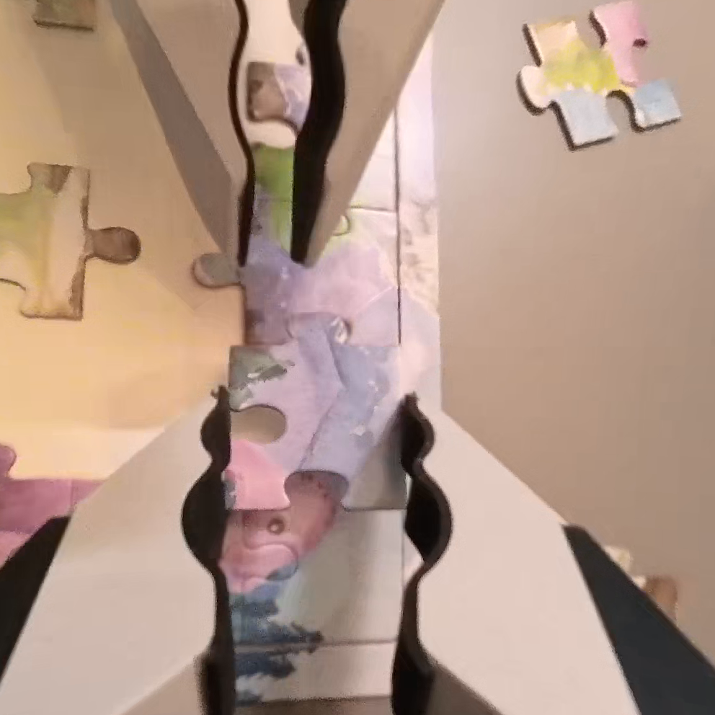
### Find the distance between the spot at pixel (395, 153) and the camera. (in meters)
0.202 m

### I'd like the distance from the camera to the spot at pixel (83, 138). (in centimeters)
17.9 cm

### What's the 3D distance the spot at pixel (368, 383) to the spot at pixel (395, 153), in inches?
3.1 in

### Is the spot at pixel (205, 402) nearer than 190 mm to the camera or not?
Yes

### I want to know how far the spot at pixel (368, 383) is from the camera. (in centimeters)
16.8 cm

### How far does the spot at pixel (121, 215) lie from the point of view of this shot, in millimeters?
175 mm

